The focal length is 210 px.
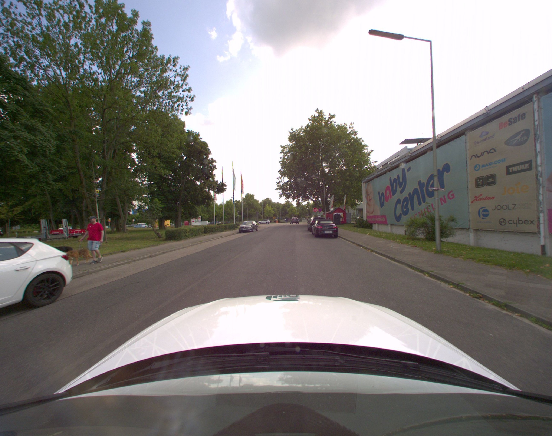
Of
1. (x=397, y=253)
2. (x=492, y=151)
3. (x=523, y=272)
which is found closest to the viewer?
(x=523, y=272)

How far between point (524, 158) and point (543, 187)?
1.57 m

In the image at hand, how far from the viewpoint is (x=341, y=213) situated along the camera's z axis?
37705 millimetres

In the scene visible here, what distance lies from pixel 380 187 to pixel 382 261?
71.6 ft

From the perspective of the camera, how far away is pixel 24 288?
3828mm

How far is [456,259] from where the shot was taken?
22.2 ft

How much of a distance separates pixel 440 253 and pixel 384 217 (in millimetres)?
18715

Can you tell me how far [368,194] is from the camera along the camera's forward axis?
30.5 meters

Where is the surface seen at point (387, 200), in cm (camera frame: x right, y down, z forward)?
(1269, -187, 2425)

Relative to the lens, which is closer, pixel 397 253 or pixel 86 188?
pixel 397 253

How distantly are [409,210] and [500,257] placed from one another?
48.3 feet

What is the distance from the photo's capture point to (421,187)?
17.8 metres

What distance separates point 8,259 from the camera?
12.1 feet

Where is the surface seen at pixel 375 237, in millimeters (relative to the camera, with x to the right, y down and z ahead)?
(6473, 1379, 13951)

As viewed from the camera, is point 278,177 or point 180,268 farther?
point 278,177

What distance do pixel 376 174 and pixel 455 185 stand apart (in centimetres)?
1299

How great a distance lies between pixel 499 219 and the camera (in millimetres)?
11126

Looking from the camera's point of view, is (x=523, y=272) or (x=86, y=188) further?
(x=86, y=188)

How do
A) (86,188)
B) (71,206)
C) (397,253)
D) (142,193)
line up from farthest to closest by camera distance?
1. (71,206)
2. (142,193)
3. (86,188)
4. (397,253)

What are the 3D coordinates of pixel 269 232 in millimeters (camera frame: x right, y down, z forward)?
(-1163, 1713, 22316)

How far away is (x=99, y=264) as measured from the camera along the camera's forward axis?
325 inches

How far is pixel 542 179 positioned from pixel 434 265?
8.35 metres

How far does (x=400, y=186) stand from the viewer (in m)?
21.2
